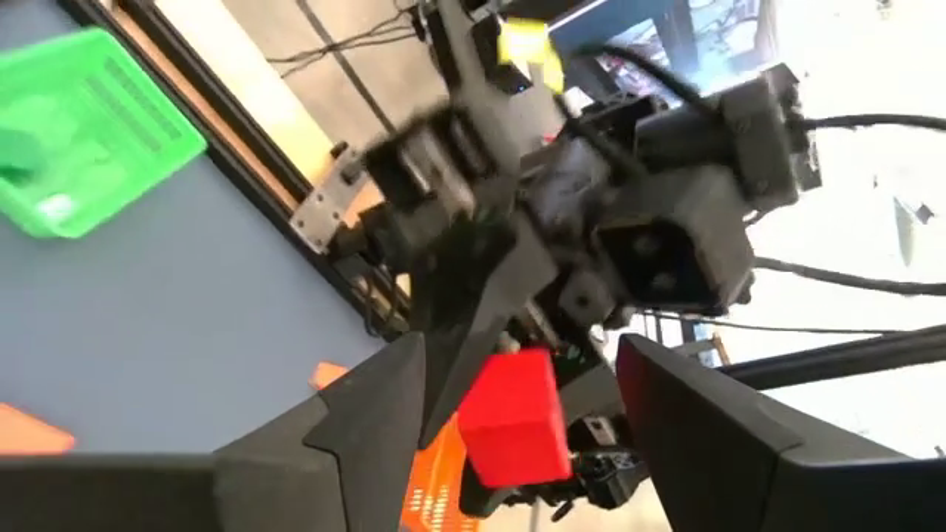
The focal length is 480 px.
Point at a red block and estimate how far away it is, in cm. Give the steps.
Position in the image: (510, 420)
Opposite edges: (498, 354), (522, 483)
Apparent size = √((522 − 498)² + (483 − 354)²) = 131 px
Physical size ≈ 4.2 cm
Distance = focal length × physical size / apparent size = 480 × 4.2 / 131 = 15.4 cm
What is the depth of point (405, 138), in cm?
18.4
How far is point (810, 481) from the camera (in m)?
0.052
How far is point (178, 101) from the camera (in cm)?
47.7
